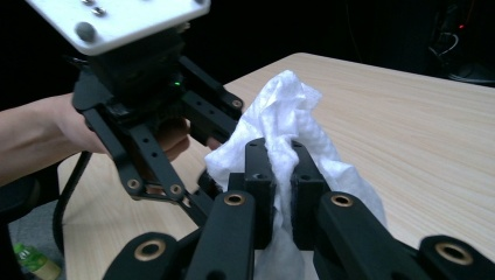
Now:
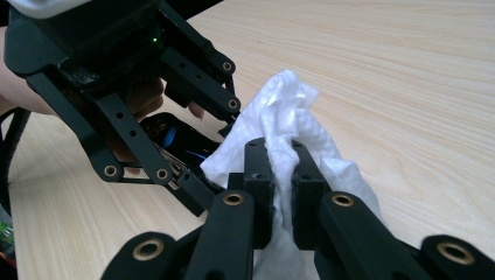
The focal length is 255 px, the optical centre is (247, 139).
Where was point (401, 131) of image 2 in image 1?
[402, 230]
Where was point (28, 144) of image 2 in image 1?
[81, 191]
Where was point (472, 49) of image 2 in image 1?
[469, 158]
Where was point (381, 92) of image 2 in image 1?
[387, 189]
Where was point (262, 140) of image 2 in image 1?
moved
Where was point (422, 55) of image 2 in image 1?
[425, 156]
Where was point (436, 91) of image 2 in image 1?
[435, 195]
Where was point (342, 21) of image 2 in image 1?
[358, 110]
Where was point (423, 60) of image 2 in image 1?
[426, 161]
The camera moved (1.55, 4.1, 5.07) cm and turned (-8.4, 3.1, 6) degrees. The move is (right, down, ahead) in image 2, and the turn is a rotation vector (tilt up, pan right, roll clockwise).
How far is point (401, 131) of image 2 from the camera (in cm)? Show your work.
Same point in image 1: (402, 230)
Lens distortion: small
Without the rotation = (402, 230) rotated by (8.4, -3.1, -6) degrees = (385, 173)
Shift in y = 173 - 131 = 42 px
Pixels from centre = 173 - 139 = 34 px
Depth = (focal length * move down - pixels from centre * move ahead) / shift = (255 * 4.1 - 34 * 5.07) / 42 = (1045.5 - 172.38) / 42 = 873.12 / 42 = 20.8 cm
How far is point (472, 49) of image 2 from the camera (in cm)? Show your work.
Same point in image 1: (469, 158)
Lens distortion: small
Without the rotation = (469, 158) rotated by (8.4, -3.1, -6) degrees = (446, 99)
Shift in y = 99 - 49 = 50 px
Pixels from centre = 99 - 139 = -40 px
Depth = (focal length * move down - pixels from centre * move ahead) / shift = (255 * 4.1 - (-40) * 5.07) / 50 = (1045.5 - (-202.8)) / 50 = 1248.3 / 50 = 25.0 cm
